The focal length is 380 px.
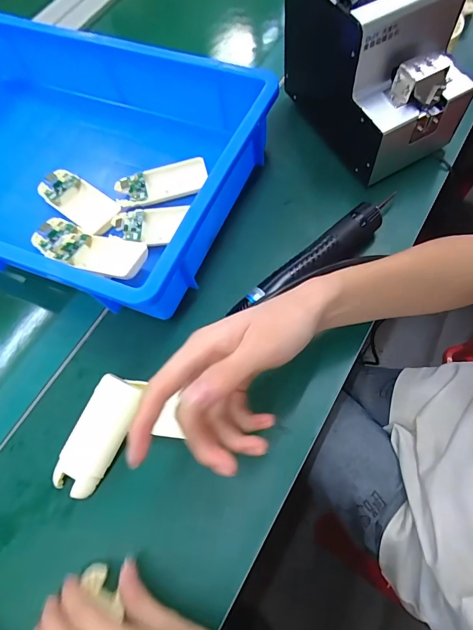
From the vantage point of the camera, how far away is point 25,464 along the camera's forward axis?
1.174 feet

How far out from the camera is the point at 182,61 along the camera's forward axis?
44.2 centimetres

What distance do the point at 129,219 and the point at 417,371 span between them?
389 mm

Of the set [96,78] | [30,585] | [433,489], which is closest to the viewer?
[30,585]

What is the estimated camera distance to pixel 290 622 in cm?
88.1

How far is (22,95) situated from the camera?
0.601 meters

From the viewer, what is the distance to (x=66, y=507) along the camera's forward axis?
34.2 centimetres

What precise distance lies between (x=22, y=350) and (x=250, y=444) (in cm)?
30.1

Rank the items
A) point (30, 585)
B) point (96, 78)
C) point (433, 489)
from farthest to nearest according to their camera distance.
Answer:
point (96, 78) → point (433, 489) → point (30, 585)

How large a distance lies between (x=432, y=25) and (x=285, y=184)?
203 millimetres

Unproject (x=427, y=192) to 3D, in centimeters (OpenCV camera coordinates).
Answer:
(23.7, -14.7, 44.3)

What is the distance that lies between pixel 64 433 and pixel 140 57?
416mm

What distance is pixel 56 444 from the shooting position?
362mm

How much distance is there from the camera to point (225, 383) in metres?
0.215

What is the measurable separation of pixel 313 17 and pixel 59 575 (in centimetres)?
55.9

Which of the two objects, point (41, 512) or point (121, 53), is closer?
point (41, 512)

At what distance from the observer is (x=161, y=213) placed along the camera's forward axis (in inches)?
17.13

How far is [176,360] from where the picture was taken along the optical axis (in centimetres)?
24.0

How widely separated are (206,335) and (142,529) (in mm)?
214

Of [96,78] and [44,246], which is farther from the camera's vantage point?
[96,78]

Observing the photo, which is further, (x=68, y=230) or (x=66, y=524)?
(x=68, y=230)

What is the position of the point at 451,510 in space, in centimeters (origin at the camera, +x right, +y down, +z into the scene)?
(23.6, 21.4, 36.9)

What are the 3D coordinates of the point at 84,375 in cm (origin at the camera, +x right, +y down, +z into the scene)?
(-14.3, 6.2, 38.5)
